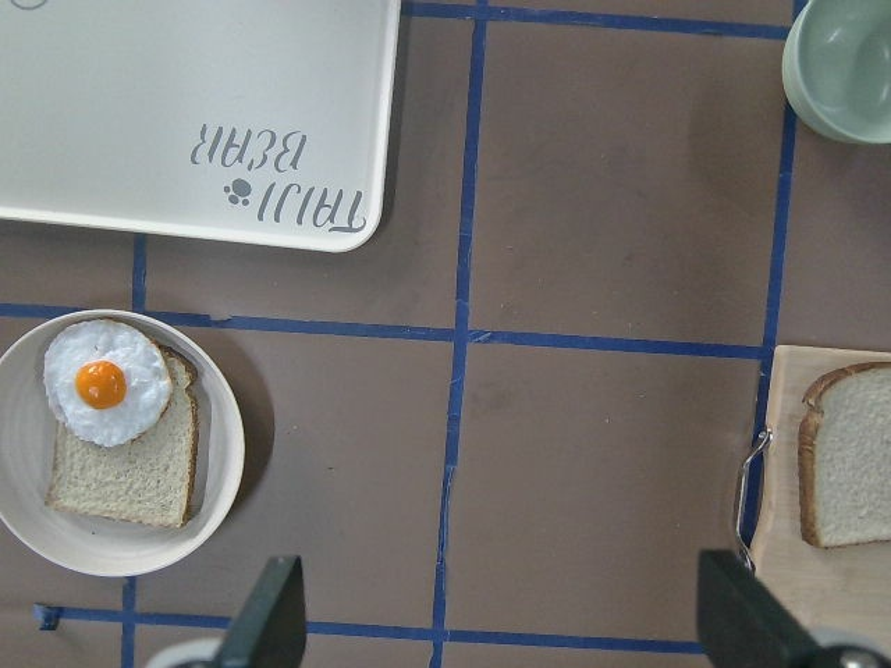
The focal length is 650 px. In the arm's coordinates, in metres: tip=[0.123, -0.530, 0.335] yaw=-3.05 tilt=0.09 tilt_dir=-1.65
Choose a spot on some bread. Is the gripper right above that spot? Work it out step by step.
Bread: at (845, 425)
Going straight down, the gripper lands at: (459, 400)
Offset right in the picture ≈ 0.284 m
Offset up in the picture ≈ -0.023 m
Picture right, in the arm's axes = (cos(yaw), sin(yaw)) = (cos(-3.05), sin(-3.05)) = (-0.996, -0.091)
Picture up, in the arm's axes = (-sin(yaw), cos(yaw)) = (0.091, -0.996)
Move = offset right * picture right + offset up * picture up = 0.284 * (-0.996, -0.091) + (-0.023) * (0.091, -0.996) = (-0.285, -0.003) m
Goal = tip + move = (0.123, -0.530) + (-0.285, -0.003) = (-0.162, -0.533) m
Distance to move = sqrt((-0.285)^2 + (-0.003)^2) = 0.285 m
Lined up (within 0.02 m)? 0.285 >= 0.02, so no
